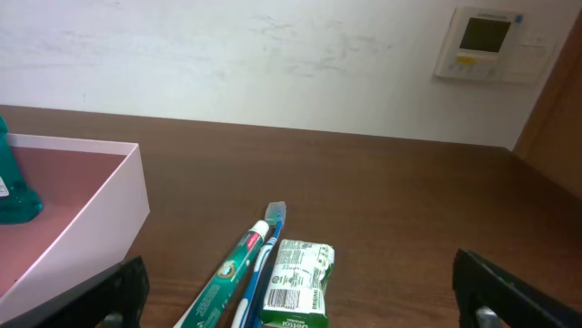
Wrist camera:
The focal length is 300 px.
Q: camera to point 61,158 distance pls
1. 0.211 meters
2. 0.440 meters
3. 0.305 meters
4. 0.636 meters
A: 3. 0.305 meters
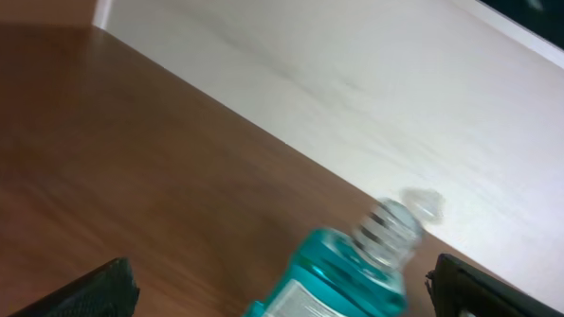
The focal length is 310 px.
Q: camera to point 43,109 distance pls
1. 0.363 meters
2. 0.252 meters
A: 1. 0.363 meters
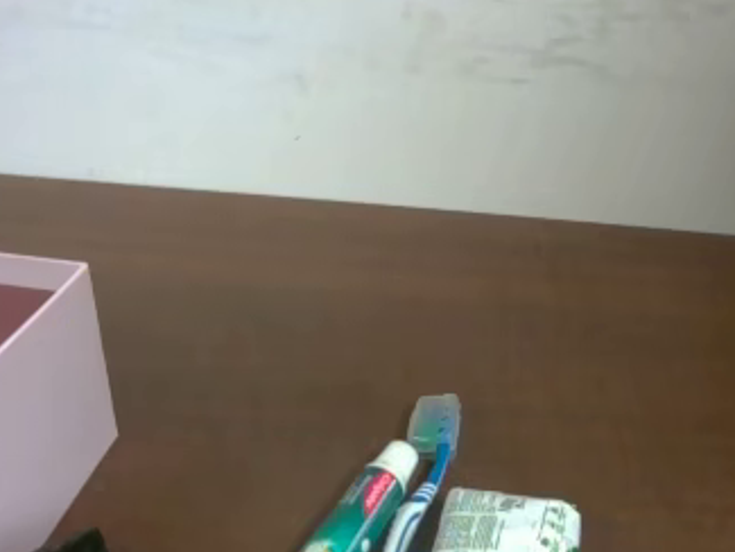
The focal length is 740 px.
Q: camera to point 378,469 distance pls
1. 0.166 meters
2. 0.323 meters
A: 2. 0.323 meters
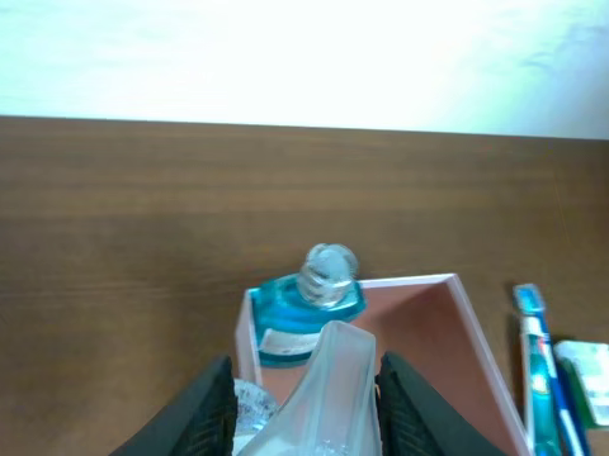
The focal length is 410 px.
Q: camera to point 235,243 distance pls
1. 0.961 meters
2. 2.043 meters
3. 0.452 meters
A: 3. 0.452 meters
